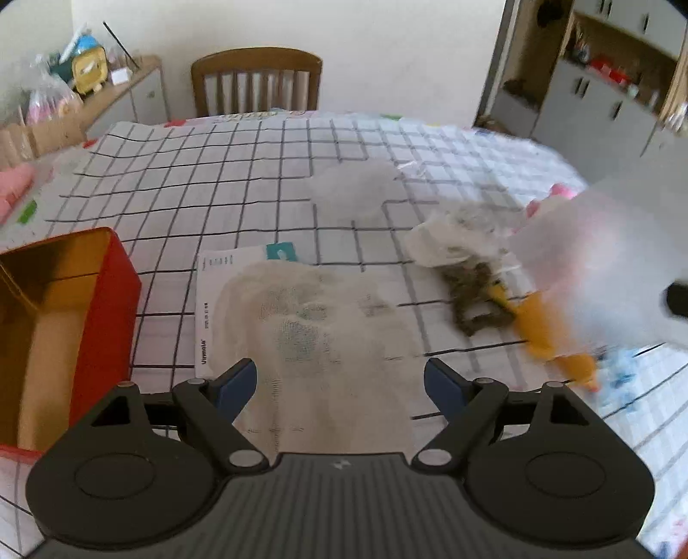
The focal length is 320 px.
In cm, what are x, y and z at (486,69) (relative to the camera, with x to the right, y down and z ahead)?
(61.3, -91.7, 102.9)

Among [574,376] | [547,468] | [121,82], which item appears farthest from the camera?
[121,82]

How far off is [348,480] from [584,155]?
8.374 ft

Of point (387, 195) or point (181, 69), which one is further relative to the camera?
point (181, 69)

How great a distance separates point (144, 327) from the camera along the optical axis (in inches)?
8.99

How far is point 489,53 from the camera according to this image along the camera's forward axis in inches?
38.17

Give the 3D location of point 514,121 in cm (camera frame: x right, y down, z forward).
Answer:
(155.7, -149.1, 231.8)

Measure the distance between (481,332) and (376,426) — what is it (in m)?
0.12

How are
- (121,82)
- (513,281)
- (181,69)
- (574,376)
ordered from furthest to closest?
(181,69)
(121,82)
(513,281)
(574,376)

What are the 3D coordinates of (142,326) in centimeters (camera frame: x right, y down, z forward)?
(-16.4, 3.3, 22.9)

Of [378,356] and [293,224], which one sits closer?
[378,356]

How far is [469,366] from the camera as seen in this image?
0.765ft

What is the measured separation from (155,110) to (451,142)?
94.5 cm

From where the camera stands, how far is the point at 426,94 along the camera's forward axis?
1114 millimetres

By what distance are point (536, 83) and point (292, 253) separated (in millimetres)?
3045

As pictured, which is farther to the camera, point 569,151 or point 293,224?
point 569,151

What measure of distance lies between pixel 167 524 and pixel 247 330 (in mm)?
179

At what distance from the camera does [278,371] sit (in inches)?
8.09

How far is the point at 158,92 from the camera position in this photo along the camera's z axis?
824 millimetres

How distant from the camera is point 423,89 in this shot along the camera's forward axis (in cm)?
109.6

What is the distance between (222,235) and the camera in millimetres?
300

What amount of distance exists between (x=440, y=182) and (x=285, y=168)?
0.663 ft

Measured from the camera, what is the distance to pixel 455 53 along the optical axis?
971mm
